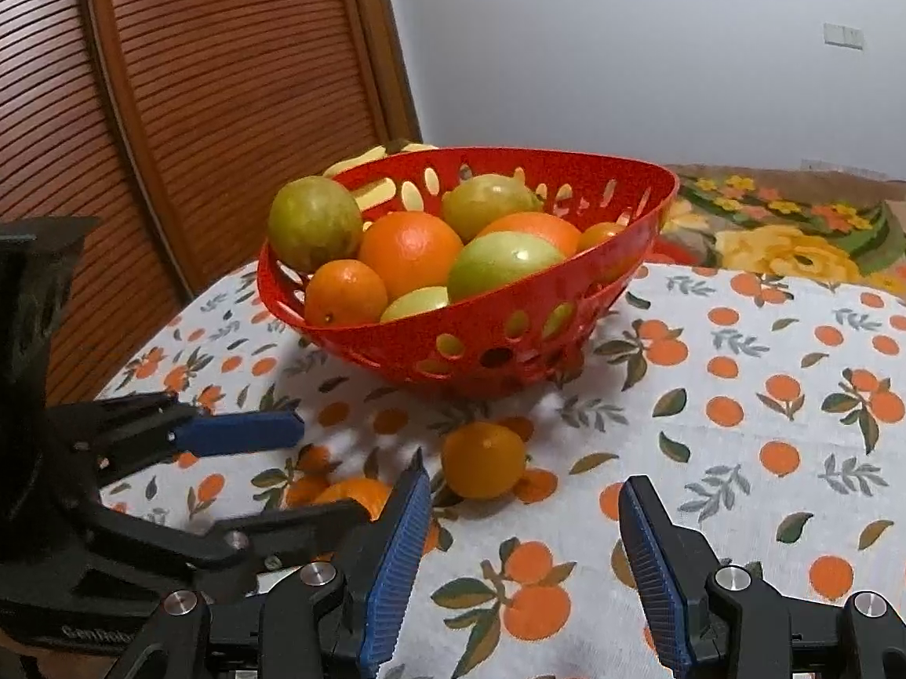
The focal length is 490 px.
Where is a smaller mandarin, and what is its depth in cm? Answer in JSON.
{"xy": [484, 459], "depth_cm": 20.2}
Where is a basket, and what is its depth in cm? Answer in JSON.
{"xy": [474, 357], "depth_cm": 19.8}
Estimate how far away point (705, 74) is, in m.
1.627
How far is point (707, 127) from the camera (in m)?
1.776
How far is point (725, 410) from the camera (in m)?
0.238
